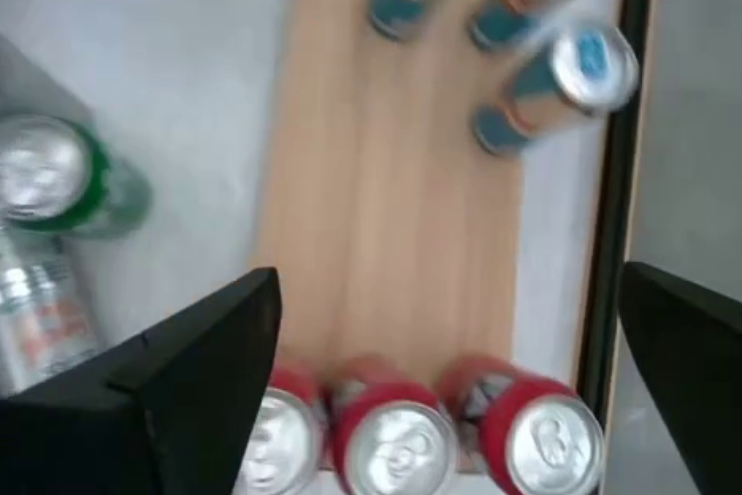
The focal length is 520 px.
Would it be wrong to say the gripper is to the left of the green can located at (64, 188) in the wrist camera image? Yes.
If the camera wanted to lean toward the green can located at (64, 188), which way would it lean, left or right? Left.
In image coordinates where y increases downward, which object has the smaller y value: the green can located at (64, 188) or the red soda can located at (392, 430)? The green can.
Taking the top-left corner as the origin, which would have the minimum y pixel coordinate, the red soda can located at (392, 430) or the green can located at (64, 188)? The green can.
